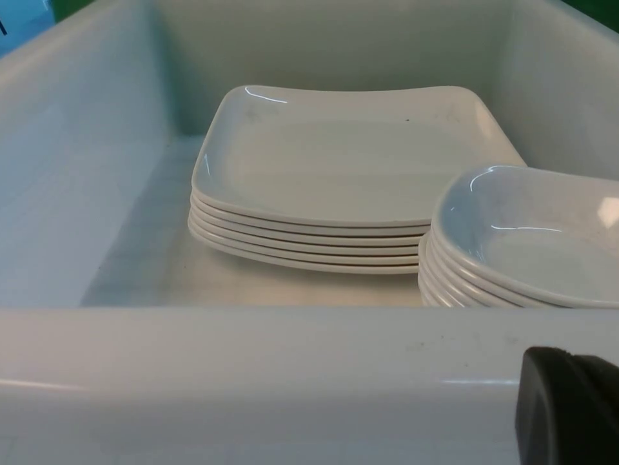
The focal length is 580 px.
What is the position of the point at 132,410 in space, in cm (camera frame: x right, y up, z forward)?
(-4.5, -4.5, 15.1)

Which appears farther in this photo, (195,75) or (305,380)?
(195,75)

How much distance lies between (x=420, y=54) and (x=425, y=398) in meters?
0.467

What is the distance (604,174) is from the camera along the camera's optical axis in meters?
0.368

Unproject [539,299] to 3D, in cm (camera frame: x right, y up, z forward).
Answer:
(9.2, -2.7, 22.9)

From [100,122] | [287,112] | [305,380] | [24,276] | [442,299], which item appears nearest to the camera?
[305,380]

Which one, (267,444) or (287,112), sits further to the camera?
(287,112)

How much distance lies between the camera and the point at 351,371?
149 millimetres

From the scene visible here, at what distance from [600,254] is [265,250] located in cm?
19.4

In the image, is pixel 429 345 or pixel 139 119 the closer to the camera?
pixel 429 345

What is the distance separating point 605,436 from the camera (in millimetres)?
83

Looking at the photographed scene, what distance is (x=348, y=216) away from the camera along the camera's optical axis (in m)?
0.393

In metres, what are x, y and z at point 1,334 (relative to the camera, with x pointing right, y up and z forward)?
(-0.084, -0.028, 0.165)

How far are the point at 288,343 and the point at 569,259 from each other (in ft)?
0.635

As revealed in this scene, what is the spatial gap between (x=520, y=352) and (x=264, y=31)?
46.1cm

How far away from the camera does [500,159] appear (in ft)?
1.395

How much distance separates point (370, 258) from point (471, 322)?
0.673 ft

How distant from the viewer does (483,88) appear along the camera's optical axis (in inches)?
22.47

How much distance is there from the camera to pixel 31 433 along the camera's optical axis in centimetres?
15.8

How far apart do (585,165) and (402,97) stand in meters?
0.199

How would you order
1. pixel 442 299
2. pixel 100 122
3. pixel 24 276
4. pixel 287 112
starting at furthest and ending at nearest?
1. pixel 287 112
2. pixel 100 122
3. pixel 24 276
4. pixel 442 299

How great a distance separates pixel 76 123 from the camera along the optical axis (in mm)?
384

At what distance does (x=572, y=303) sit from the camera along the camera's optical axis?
0.220 m
